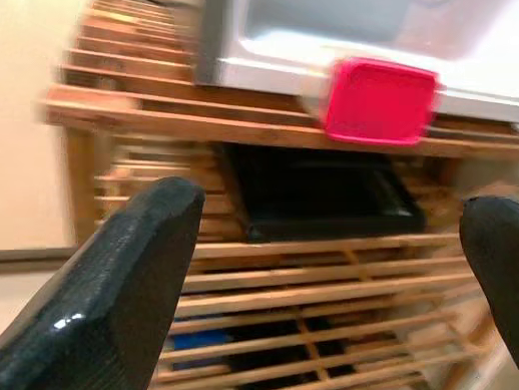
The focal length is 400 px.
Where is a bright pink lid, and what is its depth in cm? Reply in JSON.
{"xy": [381, 99], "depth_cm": 29.6}
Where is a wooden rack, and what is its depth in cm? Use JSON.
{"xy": [132, 111], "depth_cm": 25.7}
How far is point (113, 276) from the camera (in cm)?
6.0
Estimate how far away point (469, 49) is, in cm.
54.6
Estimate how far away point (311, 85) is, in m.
0.335
